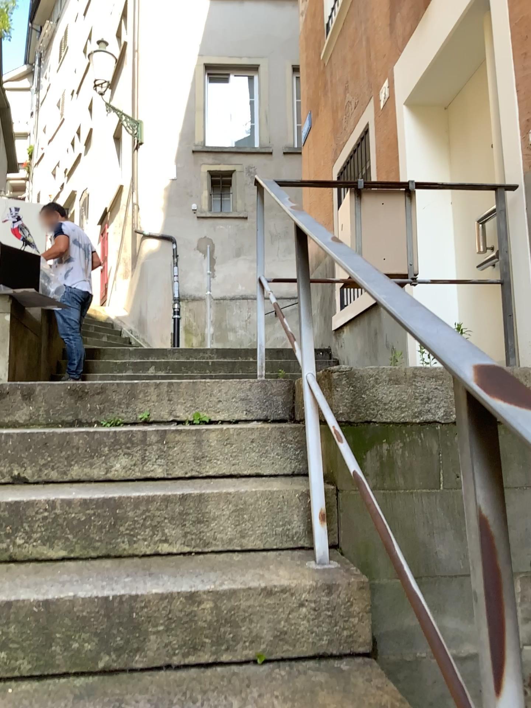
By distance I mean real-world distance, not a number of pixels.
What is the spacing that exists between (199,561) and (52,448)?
2.27ft

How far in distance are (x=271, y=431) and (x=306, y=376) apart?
0.60 meters

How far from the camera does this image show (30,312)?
4.12 m

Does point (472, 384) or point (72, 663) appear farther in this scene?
point (72, 663)

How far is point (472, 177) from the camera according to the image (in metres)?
3.70

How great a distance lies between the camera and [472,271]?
12.1ft

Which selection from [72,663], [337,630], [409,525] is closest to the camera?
[72,663]

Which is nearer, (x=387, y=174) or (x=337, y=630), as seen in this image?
(x=337, y=630)

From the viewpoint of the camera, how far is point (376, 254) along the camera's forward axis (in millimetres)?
2627

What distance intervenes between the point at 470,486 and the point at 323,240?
32.1 inches

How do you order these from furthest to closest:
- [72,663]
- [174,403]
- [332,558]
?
1. [174,403]
2. [332,558]
3. [72,663]

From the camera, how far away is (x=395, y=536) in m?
1.73

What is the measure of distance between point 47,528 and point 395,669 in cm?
105

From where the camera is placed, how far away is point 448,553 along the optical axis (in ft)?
5.41

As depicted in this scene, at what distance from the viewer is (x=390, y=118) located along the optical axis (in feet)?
13.9

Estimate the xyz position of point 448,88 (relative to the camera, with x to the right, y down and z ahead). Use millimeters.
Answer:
(1238, -1798, 4027)

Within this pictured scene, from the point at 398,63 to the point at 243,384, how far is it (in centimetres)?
293

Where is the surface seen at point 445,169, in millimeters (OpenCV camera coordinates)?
(1247, -1279, 4117)

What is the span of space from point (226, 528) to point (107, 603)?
0.42 metres

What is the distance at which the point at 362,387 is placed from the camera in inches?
68.2

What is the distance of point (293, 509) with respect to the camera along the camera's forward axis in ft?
5.51

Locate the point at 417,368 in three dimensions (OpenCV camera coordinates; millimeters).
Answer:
(454, 48, 1776)

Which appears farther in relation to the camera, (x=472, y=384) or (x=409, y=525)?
(x=409, y=525)
